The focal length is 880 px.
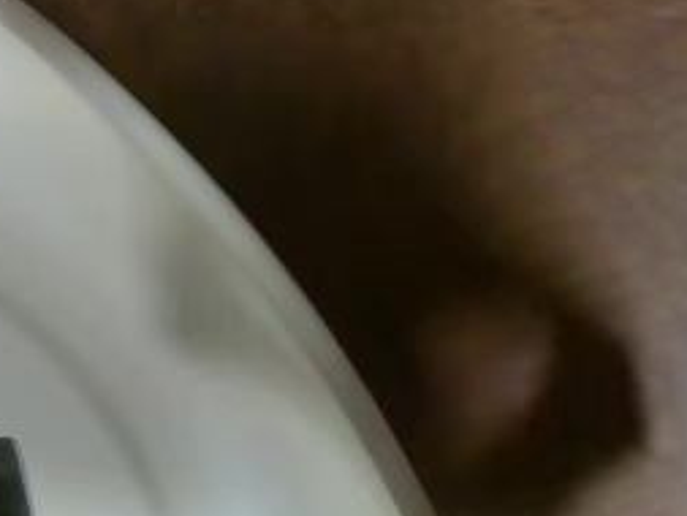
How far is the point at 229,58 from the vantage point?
0.347 ft

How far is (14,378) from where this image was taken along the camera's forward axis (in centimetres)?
11.5

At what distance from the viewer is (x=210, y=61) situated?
0.11 meters

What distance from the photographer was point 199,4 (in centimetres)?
10.5

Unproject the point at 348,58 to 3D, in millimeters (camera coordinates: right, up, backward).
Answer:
(1, 24, -104)

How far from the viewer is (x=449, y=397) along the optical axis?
0.360ft

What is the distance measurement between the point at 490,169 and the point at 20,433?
0.225ft

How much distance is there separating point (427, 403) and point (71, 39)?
2.47 inches

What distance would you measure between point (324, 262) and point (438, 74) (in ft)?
0.09

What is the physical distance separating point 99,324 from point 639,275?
66mm

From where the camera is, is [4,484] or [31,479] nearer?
[4,484]

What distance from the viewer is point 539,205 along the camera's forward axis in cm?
10.4

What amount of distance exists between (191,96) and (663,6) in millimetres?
57

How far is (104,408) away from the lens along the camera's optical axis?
0.374 feet

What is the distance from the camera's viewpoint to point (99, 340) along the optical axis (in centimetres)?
11.1

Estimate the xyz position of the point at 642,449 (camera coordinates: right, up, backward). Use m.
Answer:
(0.036, -0.023, -0.108)

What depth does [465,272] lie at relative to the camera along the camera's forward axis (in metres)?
0.11

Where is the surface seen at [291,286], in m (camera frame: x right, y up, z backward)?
(-0.006, -0.003, -0.104)
